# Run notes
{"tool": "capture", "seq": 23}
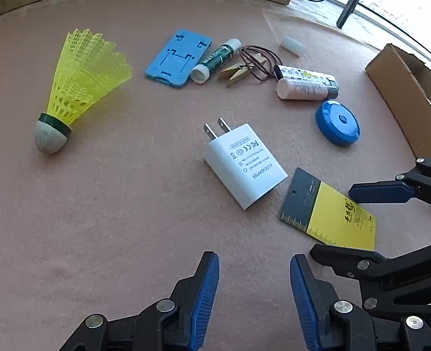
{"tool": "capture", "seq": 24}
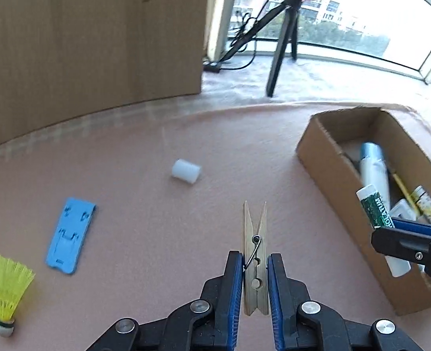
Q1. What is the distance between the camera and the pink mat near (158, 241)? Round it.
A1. It's 9 in away.

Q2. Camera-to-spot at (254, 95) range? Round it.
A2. Approximately 15 in.

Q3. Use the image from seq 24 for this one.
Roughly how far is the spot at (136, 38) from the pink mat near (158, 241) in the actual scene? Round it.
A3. They're about 10 in apart.

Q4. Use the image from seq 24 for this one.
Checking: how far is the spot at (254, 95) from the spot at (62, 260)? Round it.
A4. Straight line: 14 in.

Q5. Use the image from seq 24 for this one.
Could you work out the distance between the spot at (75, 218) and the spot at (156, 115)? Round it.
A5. ~7 in

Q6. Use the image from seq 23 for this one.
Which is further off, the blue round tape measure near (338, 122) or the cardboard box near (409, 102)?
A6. The cardboard box is deeper.

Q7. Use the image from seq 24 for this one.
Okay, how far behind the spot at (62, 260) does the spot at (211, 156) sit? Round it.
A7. Roughly 4 in farther from the camera.

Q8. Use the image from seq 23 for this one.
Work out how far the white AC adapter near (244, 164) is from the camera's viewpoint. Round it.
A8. It's roughly 6 in from the lens.

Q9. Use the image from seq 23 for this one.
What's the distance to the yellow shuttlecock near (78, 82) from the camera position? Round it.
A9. Roughly 5 in.

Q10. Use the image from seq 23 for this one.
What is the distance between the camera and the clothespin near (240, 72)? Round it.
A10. Roughly 8 in.

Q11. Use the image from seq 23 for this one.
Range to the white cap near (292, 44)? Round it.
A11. Approximately 10 in.

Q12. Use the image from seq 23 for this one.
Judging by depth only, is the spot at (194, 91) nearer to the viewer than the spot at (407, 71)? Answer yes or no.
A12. yes

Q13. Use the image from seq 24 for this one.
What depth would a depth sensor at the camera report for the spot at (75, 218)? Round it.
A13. 9 in from the camera.

